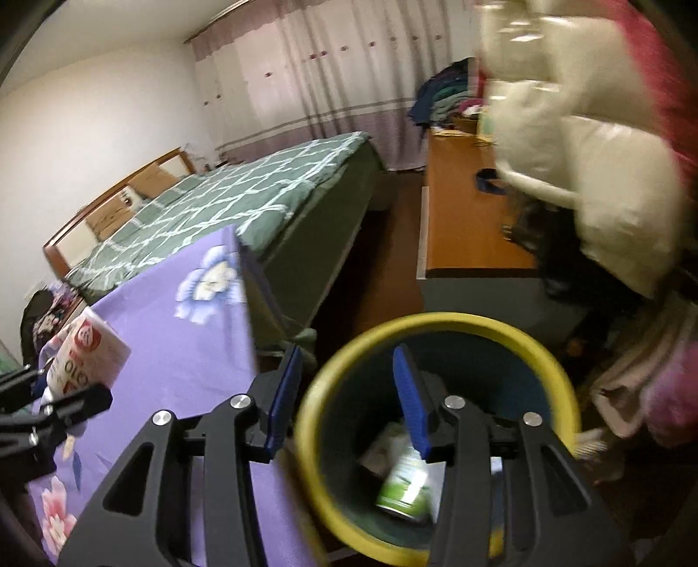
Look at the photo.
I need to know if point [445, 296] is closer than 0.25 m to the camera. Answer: No.
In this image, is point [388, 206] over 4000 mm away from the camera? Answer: No.
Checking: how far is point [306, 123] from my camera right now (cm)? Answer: 254.3 cm.
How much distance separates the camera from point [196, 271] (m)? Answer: 0.340 m.
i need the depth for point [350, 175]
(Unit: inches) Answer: 55.3 in.
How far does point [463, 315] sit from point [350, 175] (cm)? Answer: 131.9 cm.
